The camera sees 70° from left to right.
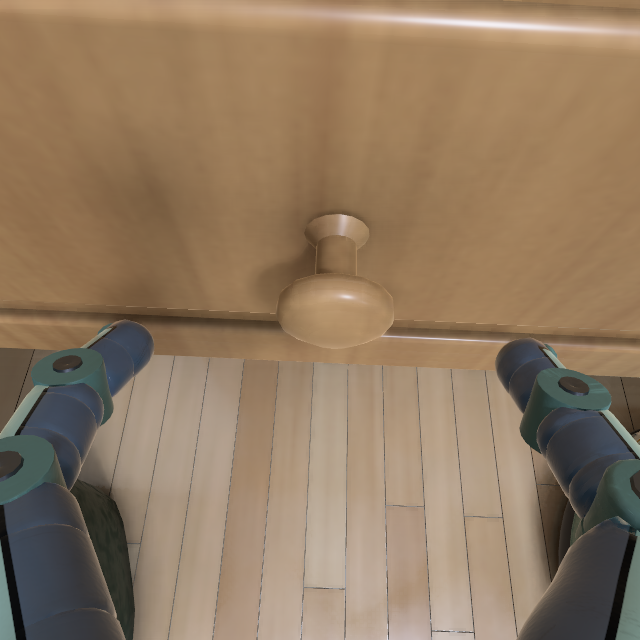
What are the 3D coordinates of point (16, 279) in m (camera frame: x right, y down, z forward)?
(-0.106, -0.014, 0.158)

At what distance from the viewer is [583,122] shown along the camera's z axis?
3.53 inches

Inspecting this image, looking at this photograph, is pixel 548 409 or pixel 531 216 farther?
pixel 531 216

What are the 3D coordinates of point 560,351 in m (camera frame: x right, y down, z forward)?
(0.105, 0.014, 0.197)

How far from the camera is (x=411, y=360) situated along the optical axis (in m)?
0.21

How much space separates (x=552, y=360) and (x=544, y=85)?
0.05 meters

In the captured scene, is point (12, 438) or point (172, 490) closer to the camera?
point (12, 438)

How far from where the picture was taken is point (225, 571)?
62.8cm

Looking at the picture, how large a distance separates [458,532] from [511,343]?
0.67 metres

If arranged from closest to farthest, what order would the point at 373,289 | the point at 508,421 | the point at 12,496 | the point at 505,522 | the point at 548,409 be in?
the point at 12,496, the point at 548,409, the point at 373,289, the point at 505,522, the point at 508,421

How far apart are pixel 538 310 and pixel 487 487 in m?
0.61

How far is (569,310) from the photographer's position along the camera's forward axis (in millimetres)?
164

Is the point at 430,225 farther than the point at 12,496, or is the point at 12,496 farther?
the point at 430,225

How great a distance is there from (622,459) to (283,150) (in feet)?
0.27

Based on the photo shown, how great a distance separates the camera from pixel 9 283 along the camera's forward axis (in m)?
0.16

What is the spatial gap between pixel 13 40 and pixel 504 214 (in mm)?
109

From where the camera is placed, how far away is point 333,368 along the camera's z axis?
757 mm

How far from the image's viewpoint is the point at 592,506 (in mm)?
60

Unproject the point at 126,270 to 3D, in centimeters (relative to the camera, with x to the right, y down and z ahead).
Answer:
(-6.4, -1.6, 14.9)

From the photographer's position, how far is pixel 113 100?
0.292ft

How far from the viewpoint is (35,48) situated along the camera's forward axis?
8.0 cm

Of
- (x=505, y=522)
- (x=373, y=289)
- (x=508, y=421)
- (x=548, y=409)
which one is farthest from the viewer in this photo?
(x=508, y=421)

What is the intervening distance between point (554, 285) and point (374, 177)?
80 mm
